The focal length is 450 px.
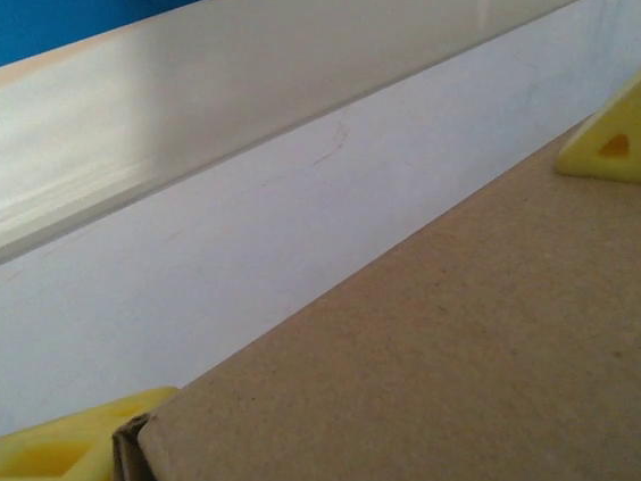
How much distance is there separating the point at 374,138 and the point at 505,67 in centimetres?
18.2

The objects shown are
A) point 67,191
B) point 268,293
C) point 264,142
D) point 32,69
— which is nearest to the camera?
point 268,293

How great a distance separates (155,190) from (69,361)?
190 millimetres

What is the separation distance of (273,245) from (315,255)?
0.114ft

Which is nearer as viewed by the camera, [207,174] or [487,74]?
[207,174]

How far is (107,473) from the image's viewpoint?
0.201 ft

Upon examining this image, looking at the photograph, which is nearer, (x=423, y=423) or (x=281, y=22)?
(x=423, y=423)

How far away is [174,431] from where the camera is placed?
6.4cm

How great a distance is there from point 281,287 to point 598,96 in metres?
0.337

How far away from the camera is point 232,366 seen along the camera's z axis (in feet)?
0.232

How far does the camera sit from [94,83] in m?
0.361

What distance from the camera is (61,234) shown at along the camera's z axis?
383 mm

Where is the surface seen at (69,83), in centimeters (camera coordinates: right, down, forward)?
(-20.0, -12.5, 35.2)

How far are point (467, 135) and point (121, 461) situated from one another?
1.248ft

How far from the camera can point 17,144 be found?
35.3cm

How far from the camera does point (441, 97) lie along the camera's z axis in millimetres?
446

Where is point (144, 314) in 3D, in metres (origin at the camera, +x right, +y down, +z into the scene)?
(-0.116, 0.049, 0.293)

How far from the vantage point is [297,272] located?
0.300 meters

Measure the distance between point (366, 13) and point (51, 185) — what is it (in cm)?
34.8

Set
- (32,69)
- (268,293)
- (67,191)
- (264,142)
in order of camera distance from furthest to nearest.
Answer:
(264,142), (67,191), (32,69), (268,293)

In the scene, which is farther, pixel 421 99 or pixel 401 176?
pixel 421 99

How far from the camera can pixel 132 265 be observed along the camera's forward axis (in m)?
0.331

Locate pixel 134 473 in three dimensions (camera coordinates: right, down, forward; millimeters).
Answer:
(-27, 34, 65)
